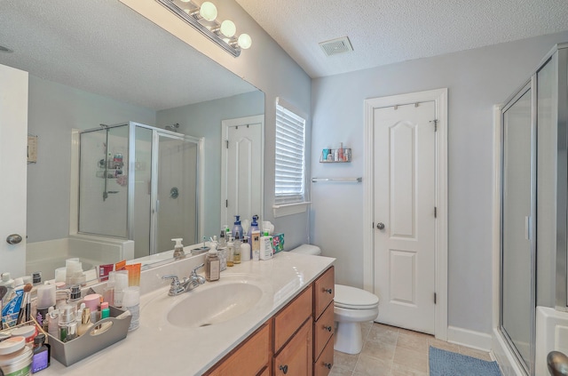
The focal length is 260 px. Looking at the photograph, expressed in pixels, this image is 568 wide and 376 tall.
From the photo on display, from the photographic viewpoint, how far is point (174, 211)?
1369 millimetres

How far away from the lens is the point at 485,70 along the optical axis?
2090 mm

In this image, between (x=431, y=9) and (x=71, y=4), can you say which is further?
(x=431, y=9)

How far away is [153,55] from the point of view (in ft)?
3.99

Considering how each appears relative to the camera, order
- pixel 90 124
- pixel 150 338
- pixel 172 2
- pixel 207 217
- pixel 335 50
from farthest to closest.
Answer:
pixel 335 50
pixel 207 217
pixel 172 2
pixel 90 124
pixel 150 338

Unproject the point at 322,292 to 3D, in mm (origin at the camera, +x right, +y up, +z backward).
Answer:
(226, -608, -1536)

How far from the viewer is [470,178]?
83.4 inches

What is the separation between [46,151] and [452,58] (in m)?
2.73

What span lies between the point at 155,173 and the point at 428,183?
210 cm

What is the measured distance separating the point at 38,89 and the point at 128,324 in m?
0.79

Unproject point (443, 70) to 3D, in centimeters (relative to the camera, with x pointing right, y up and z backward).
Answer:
(135, 99, -222)

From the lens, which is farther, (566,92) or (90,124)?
(566,92)

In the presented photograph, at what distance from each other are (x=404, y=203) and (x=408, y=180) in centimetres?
21

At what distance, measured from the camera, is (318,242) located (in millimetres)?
2666

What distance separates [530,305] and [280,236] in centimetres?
151

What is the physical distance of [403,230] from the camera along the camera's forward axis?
233 centimetres

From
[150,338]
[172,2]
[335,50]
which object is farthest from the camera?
[335,50]

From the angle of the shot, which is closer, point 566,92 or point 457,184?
point 566,92

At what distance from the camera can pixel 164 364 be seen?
2.23 ft

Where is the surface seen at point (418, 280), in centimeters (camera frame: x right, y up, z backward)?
(117, -80, -228)

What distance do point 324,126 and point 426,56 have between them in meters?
1.04

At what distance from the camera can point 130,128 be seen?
3.71ft

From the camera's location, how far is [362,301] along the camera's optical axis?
194 cm
